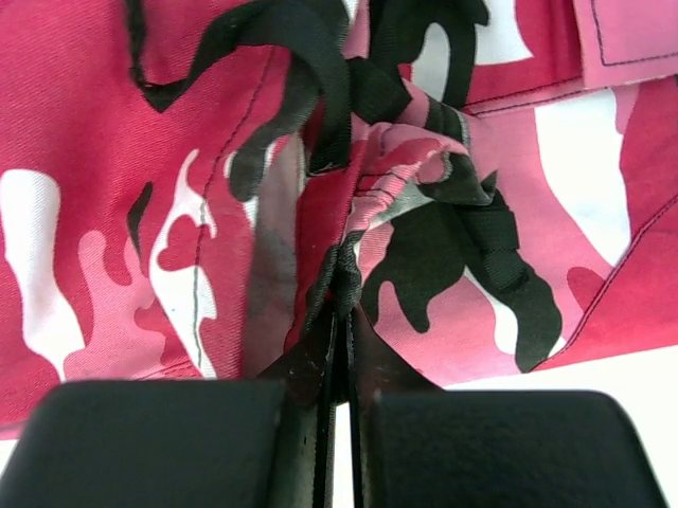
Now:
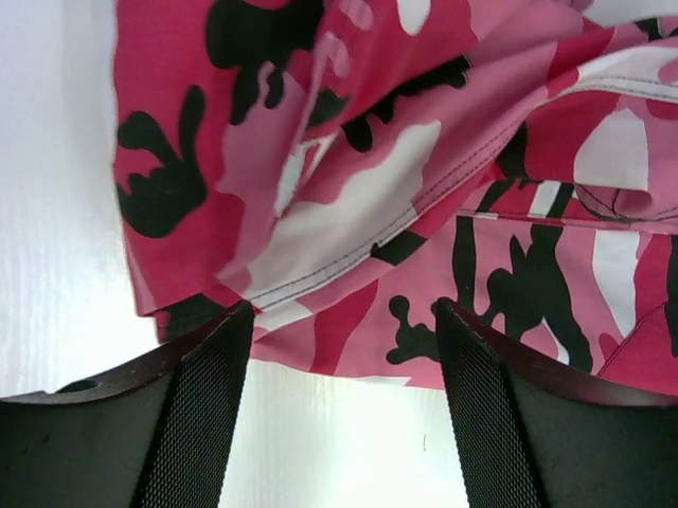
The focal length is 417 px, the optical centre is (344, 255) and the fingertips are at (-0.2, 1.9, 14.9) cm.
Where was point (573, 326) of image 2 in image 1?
[519, 269]
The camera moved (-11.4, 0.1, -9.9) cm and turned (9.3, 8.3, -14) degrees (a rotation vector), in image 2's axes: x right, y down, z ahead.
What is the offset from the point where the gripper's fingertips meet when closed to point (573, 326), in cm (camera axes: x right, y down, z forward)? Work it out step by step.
Match in image 1: (519, 269)
Lens distortion: small
With the camera's turn undone = (519, 269) rotated by (-9.3, -8.3, 14) degrees = (439, 369)
Shift in x = 439 - 573 = -134 px
Pixels from centre = 439 - 344 = 95 px
Depth = (focal length · move right - pixels from centre · move ahead) / shift = (417 · (-11.4) - 95 · (-9.9)) / (-134) = (-4753.8 - (-940.5)) / (-134) = -3813.3 / (-134) = 28.5 cm
Right of the camera ≈ 15.9 cm
Down from the camera ≈ 4.9 cm
From the fingertips = (right, down, depth) - fingertips = (15.9, 4.9, 28.5) - (-0.2, 1.9, 14.9) = (16.1, 3.0, 13.6) cm
Is that point where the fingertips would close? no
